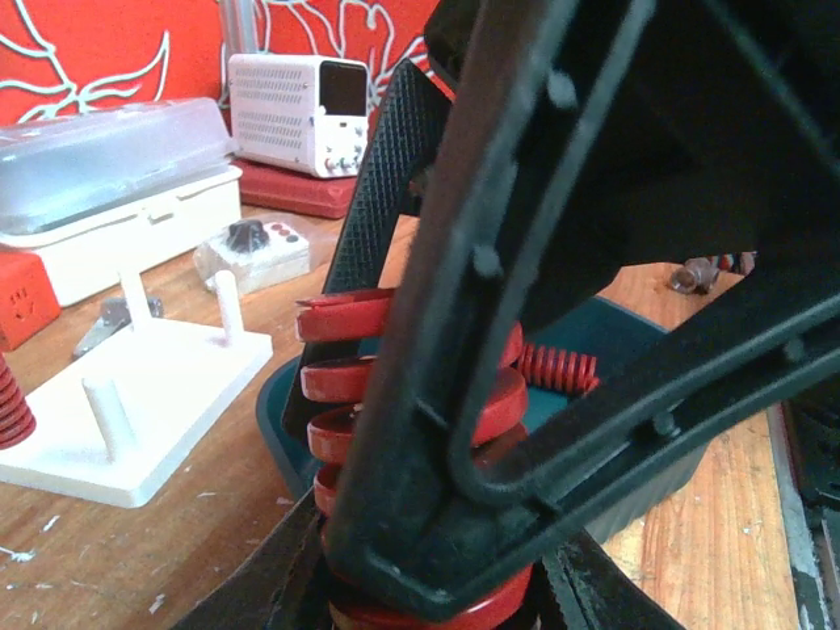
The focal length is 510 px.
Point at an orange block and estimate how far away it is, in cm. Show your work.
Location: (30, 307)
Endpoints: (30, 253), (30, 337)
Size in pixels = 337 - 253 = 84 px
Real size ≈ 6.8 cm
Depth = focal length × real size / size in pixels = 510 × 6.8 / 84 = 41.3 cm
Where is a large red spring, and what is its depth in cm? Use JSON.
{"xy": [348, 315], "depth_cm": 7.2}
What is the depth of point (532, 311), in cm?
10.7
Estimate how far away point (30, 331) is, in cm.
41.1
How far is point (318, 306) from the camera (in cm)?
7.5
